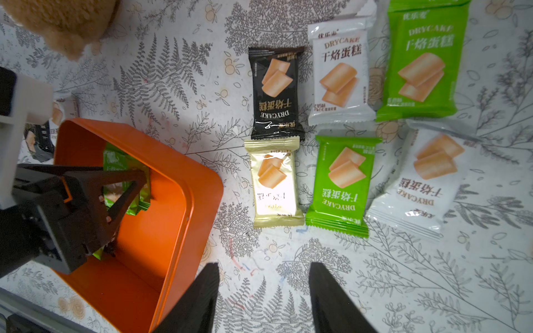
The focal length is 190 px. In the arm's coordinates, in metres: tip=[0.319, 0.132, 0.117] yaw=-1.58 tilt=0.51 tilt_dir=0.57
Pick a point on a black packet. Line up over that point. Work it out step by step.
Black packet: pixel (276, 123)
Going straight down, the gripper lands at: (292, 219)
Error right in the image ≈ -0.015 m
Error up in the image ≈ 0.086 m
Image right, in the arm's axes = (cos(yaw), sin(yaw)) = (cos(-1.58), sin(-1.58)) = (-0.009, -1.000)
Image up, in the arm's axes = (-sin(yaw), cos(yaw)) = (1.000, -0.009)
Move = error right × image right + error up × image up = -0.015 × (-0.009, -1.000) + 0.086 × (1.000, -0.009) = (0.086, 0.014) m
Goal = tip + move = (0.319, 0.132) + (0.086, 0.014) = (0.405, 0.146) m
Length of the move = √(0.086² + 0.014²) = 0.087 m
Lined up before moving (within 0.02 m)? 0.087 ≥ 0.02, so no
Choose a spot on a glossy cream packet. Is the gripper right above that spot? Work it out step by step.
Glossy cream packet: pixel (278, 211)
Going straight down, the gripper lands at: (292, 219)
Error right in the image ≈ -0.013 m
Error up in the image ≈ 0.007 m
Image right, in the arm's axes = (cos(yaw), sin(yaw)) = (cos(-1.58), sin(-1.58)) = (-0.009, -1.000)
Image up, in the arm's axes = (-sin(yaw), cos(yaw)) = (1.000, -0.009)
Move = error right × image right + error up × image up = -0.013 × (-0.009, -1.000) + 0.007 × (1.000, -0.009) = (0.007, 0.013) m
Goal = tip + move = (0.319, 0.132) + (0.007, 0.013) = (0.326, 0.145) m
Length of the move = √(0.007² + 0.013²) = 0.015 m
Lined up (within 0.02 m)? 0.015 < 0.02, so yes
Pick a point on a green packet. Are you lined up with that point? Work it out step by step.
Green packet: pixel (428, 24)
Going straight down, the gripper lands at: (292, 219)
Error right in the image ≈ 0.100 m
Error up in the image ≈ 0.146 m
Image right, in the arm's axes = (cos(yaw), sin(yaw)) = (cos(-1.58), sin(-1.58)) = (-0.009, -1.000)
Image up, in the arm's axes = (-sin(yaw), cos(yaw)) = (1.000, -0.009)
Move = error right × image right + error up × image up = 0.100 × (-0.009, -1.000) + 0.146 × (1.000, -0.009) = (0.145, -0.101) m
Goal = tip + move = (0.319, 0.132) + (0.145, -0.101) = (0.464, 0.031) m
Length of the move = √(0.145² + (-0.101)²) = 0.177 m
Lined up (within 0.02 m)? 0.177 ≥ 0.02, so no
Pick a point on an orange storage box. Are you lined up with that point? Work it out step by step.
Orange storage box: pixel (134, 286)
Going straight down, the gripper lands at: (292, 219)
Error right in the image ≈ -0.213 m
Error up in the image ≈ -0.108 m
Image right, in the arm's axes = (cos(yaw), sin(yaw)) = (cos(-1.58), sin(-1.58)) = (-0.009, -1.000)
Image up, in the arm's axes = (-sin(yaw), cos(yaw)) = (1.000, -0.009)
Move = error right × image right + error up × image up = -0.213 × (-0.009, -1.000) + (-0.108) × (1.000, -0.009) = (-0.106, 0.214) m
Goal = tip + move = (0.319, 0.132) + (-0.106, 0.214) = (0.213, 0.346) m
Length of the move = √((-0.106)² + 0.214²) = 0.239 m
Lined up (within 0.02 m)? 0.239 ≥ 0.02, so no
